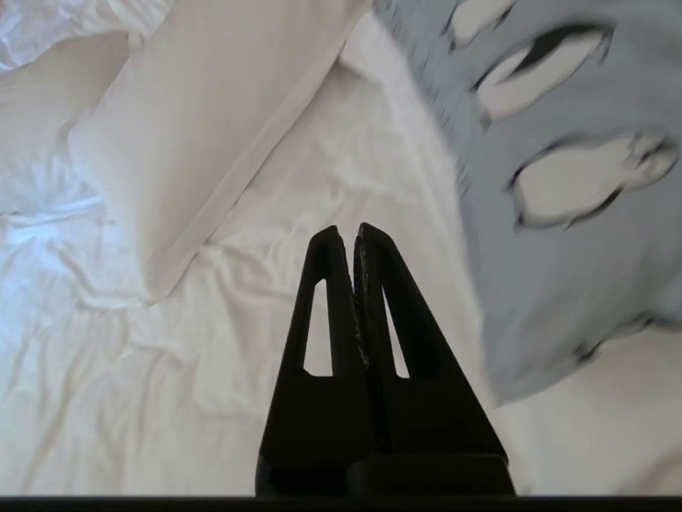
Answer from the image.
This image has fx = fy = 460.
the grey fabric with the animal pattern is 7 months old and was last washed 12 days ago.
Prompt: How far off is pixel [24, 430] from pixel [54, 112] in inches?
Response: 26.4 inches

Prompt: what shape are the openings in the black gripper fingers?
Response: roughly triangular

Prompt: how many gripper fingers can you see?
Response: there are two gripper fingers.

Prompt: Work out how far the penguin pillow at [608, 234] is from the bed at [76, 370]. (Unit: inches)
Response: 35.2 inches

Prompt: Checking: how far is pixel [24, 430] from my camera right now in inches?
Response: 33.0 inches

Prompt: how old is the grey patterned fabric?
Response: 7 months

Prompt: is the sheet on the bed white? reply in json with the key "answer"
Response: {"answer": "yes"}

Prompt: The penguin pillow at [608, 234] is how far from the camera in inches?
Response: 14.5 inches

